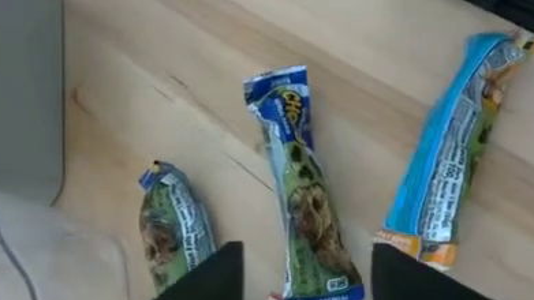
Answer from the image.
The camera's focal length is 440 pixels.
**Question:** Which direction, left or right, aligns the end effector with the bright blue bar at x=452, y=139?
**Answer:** Right

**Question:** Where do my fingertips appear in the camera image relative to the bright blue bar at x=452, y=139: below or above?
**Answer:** Below

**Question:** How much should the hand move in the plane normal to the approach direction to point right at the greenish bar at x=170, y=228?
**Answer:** Left 6.3 cm / down 4.9 cm

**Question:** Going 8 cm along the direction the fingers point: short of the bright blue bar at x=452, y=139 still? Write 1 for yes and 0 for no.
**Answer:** 1

